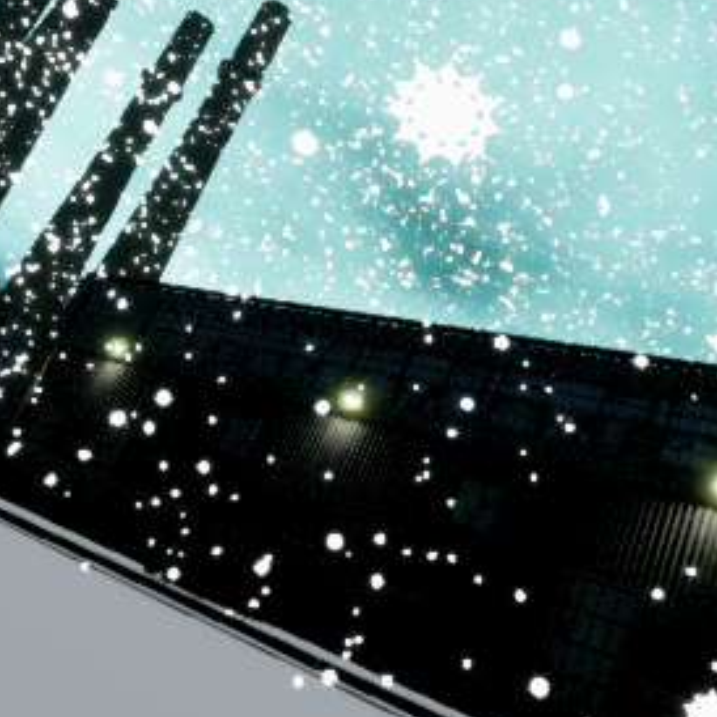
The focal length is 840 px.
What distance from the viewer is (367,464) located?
19801mm

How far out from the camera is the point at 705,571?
1494 centimetres

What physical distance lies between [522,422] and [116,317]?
49.2 ft

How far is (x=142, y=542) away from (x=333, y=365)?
22.4 ft

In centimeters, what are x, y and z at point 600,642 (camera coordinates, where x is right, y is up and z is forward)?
(450, -524, 1545)

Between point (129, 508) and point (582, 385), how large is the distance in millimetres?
12662

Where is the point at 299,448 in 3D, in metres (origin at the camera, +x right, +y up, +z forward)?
(-1.43, -2.25, 21.09)

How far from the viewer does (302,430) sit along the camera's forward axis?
21.3 m

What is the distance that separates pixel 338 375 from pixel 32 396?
468 inches

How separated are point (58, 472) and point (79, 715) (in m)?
22.9

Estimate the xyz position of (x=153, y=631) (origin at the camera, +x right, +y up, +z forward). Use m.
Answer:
(-2.17, -2.92, 9.11)

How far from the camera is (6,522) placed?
17.8m

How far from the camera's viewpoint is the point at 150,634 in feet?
28.8

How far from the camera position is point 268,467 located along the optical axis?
21.3 metres

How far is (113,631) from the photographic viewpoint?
7592 millimetres

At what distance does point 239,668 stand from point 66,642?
12.5 ft

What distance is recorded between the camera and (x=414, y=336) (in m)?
20.9

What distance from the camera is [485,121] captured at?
4.29 feet
